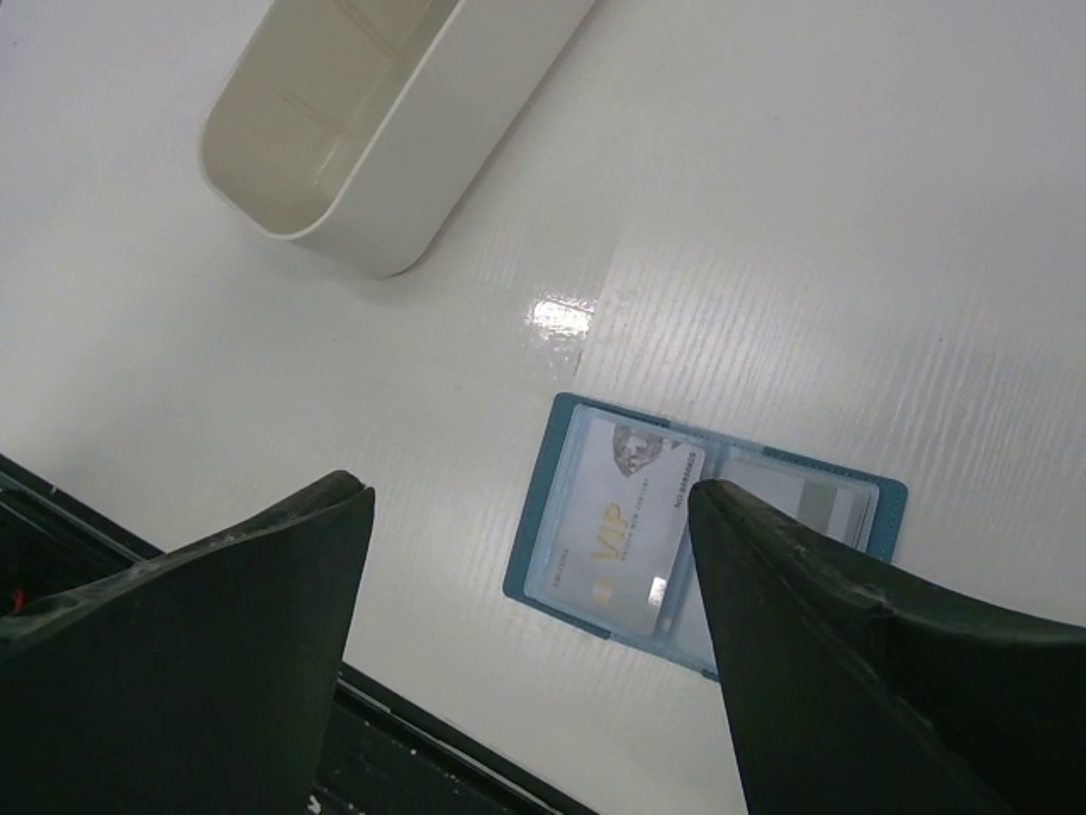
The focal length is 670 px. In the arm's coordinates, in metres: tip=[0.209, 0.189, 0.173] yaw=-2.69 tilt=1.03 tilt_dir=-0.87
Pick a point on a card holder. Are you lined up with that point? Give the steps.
Card holder: pixel (615, 523)
Where the gripper would land if lowered straight down: (665, 481)
Gap right in the picture ≈ -0.023 m
Gap up in the picture ≈ -0.019 m
Picture right, in the arm's axes = (cos(yaw), sin(yaw)) = (cos(-2.69), sin(-2.69)) = (-0.900, -0.436)
Picture up, in the arm's axes = (-sin(yaw), cos(yaw)) = (0.436, -0.900)
Move = gap right · picture right + gap up · picture up = -0.023 · (-0.900, -0.436) + (-0.019) · (0.436, -0.900) = (0.012, 0.027) m
Target = tip + move = (0.209, 0.189) + (0.012, 0.027) = (0.221, 0.216) m
Distance to move = √(0.012² + 0.027²) = 0.030 m
Lined up (within 0.02 m)? 0.030 ≥ 0.02, so no
